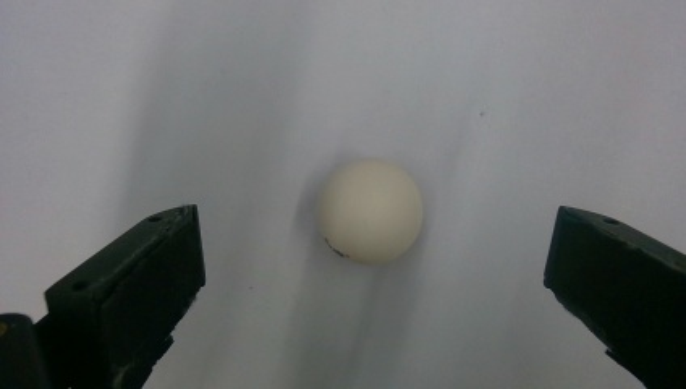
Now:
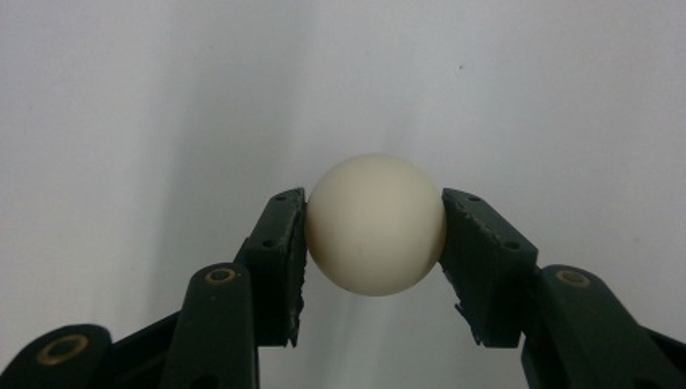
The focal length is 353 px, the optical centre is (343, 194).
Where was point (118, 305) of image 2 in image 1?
hidden
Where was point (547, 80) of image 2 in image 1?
[568, 132]
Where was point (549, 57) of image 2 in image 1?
[571, 110]
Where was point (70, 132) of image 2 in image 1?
[66, 145]
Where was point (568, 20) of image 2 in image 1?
[593, 74]
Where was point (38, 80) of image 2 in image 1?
[35, 88]
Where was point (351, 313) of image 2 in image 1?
[351, 356]
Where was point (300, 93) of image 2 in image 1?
[312, 125]
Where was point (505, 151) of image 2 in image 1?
[520, 202]
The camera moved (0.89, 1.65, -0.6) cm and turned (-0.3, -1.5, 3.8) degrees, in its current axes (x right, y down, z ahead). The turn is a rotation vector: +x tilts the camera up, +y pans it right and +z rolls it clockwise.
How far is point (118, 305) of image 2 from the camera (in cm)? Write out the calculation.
Match in image 1: hidden, so can't triangulate
Estimated depth ≈ 18.7 cm
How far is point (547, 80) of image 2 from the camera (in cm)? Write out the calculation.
Match in image 1: (568, 132)
Lens distortion: small
Corrected for the turn = (568, 132) rotated by (0.3, 1.5, -3.8) degrees = (577, 114)
Shift in y = 114 - 80 = 34 px
Pixels from centre = 114 - 194 = -80 px
Depth = (focal length · move down - pixels from centre · move ahead) / shift = (353 · 1.65 - (-80) · (-0.6)) / 34 = (582.45 - 48) / 34 = 534.45 / 34 = 15.7 cm
